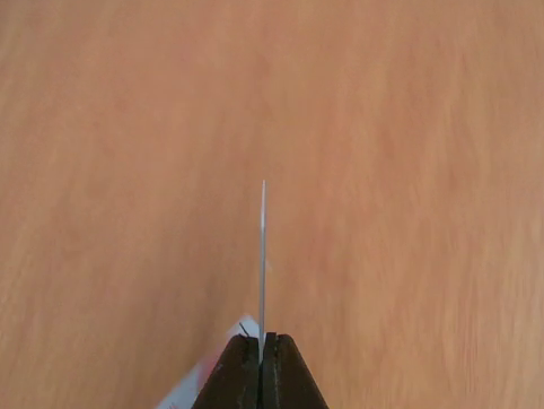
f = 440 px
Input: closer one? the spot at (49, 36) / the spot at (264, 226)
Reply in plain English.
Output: The spot at (264, 226) is closer to the camera.
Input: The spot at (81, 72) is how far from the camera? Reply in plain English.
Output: It's roughly 33.3 cm from the lens.
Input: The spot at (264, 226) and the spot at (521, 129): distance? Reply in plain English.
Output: Somewhere around 13.7 cm.
